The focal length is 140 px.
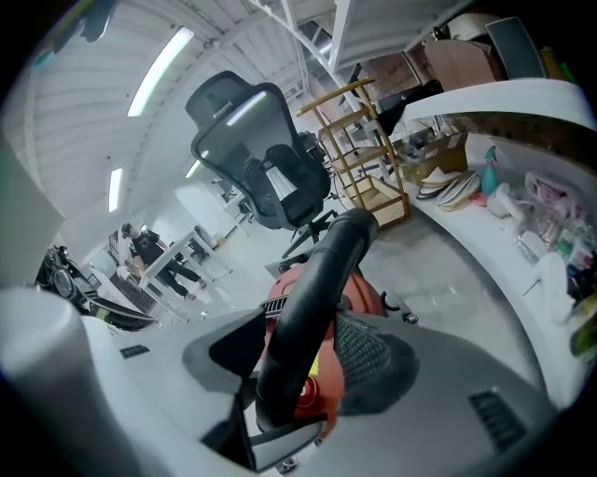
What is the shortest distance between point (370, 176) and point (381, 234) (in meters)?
0.660

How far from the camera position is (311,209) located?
725 mm

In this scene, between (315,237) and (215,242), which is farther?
(215,242)

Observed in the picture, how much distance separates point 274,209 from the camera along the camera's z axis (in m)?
0.718

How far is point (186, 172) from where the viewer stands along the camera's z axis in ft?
11.623

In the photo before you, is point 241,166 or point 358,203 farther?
point 358,203

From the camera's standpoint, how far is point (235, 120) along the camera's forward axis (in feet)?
1.489

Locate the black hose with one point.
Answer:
(322,280)

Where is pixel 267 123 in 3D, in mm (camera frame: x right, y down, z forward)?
(-148, -530, 493)

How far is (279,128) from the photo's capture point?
52.1 centimetres

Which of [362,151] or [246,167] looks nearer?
[246,167]

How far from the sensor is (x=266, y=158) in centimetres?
58.6

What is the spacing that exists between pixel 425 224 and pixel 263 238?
1.910 m

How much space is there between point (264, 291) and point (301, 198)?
2.541ft

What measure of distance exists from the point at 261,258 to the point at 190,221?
390.5 cm

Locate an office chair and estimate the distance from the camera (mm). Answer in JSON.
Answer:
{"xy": [261, 169], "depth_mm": 603}

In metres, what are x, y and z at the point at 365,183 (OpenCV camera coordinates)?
(0.601, -0.583, 1.198)

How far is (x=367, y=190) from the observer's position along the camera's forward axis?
1196 mm

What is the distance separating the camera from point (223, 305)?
1.266m
